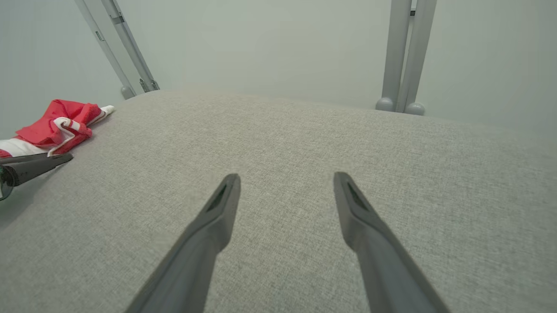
greater camera distance (the spot at (149, 166), the spot at (331, 69)) ... spot at (331, 69)
farthest of the spot at (300, 67) and the spot at (45, 126) ... spot at (300, 67)
the spot at (141, 275) depth from viewpoint (millimetres) ... 163
camera distance the spot at (259, 57) minus the spot at (373, 182) (millimetres) ... 501
